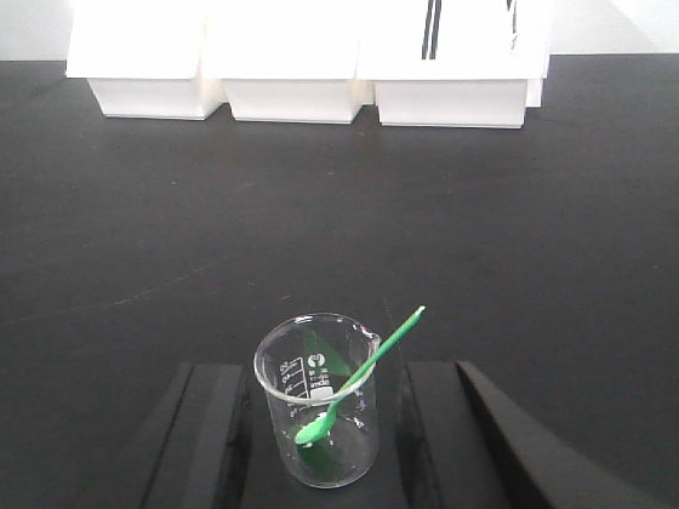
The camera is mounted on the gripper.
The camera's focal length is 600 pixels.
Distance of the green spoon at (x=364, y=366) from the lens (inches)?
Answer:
9.1
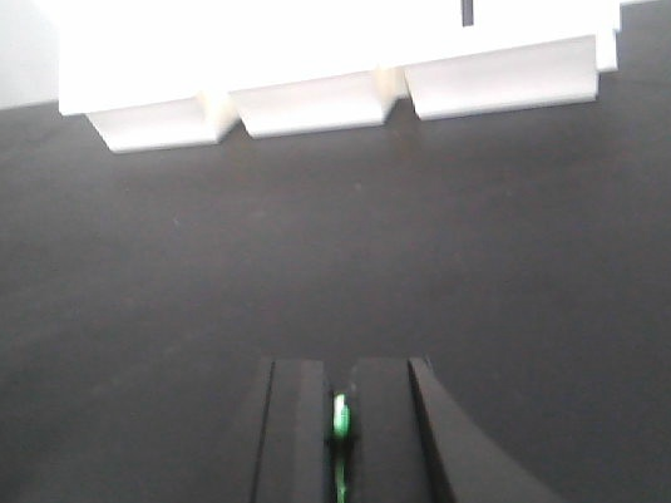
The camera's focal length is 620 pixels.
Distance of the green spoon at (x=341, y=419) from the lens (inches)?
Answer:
3.8
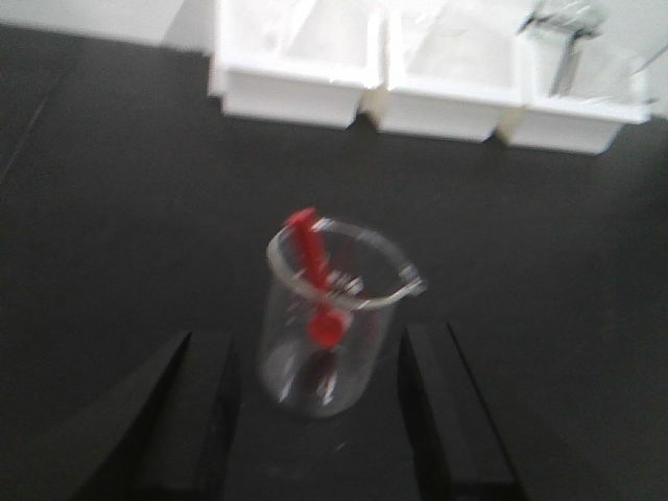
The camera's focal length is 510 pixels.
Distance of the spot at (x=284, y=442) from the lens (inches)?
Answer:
8.6
